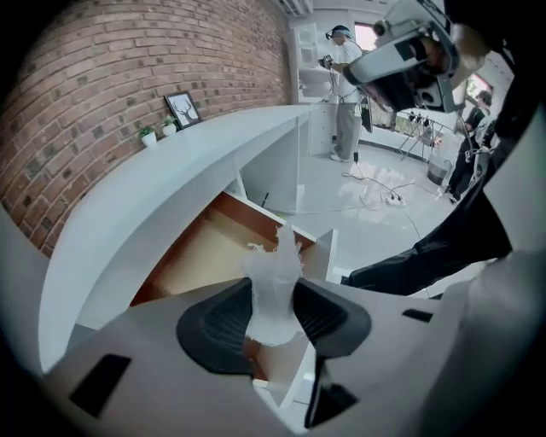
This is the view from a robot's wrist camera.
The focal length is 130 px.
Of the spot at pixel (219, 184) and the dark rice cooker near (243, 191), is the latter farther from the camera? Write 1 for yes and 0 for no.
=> Not in the image.
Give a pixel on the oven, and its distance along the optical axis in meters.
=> Not found.
Along the viewing direction, how far away is the spot at pixel (185, 212)?
=> Approximately 0.164m.
Where in the image do you see the open desk drawer, and how far from the camera (in meters)?
=> (205, 252), 0.287m
